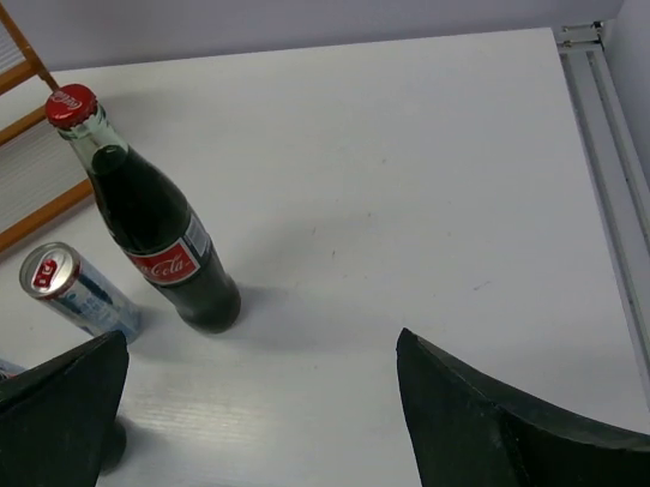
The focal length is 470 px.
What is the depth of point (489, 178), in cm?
50.9
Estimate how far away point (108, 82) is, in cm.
68.0
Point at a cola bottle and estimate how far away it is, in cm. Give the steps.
Location: (150, 218)
Endpoints: (112, 233), (173, 184)
Apparent size = √((173 − 112)² + (233 − 184)²) = 78 px
Real size ≈ 5.3 cm
Distance = focal length × real size / apparent size = 470 × 5.3 / 78 = 31.9 cm
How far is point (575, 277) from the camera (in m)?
0.448
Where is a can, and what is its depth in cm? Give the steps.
Location: (56, 276)
Endpoints: (67, 318), (97, 272)
Apparent size = √((97 − 67)² + (318 − 272)²) = 55 px
Real size ≈ 4.8 cm
Distance = focal length × real size / apparent size = 470 × 4.8 / 55 = 41.0 cm
